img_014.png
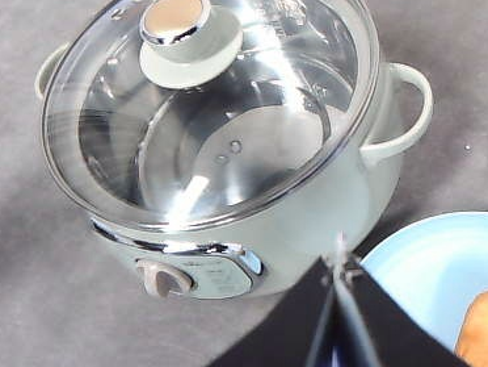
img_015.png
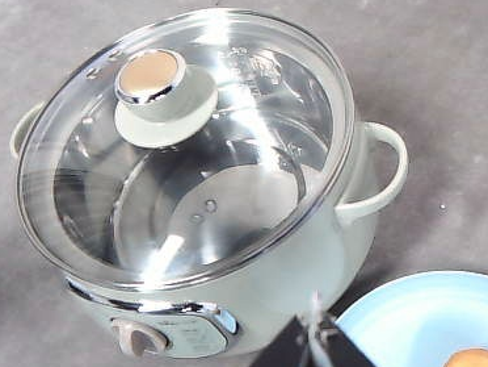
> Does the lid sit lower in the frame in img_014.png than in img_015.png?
No.
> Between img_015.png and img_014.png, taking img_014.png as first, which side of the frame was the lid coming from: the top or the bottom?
The top.
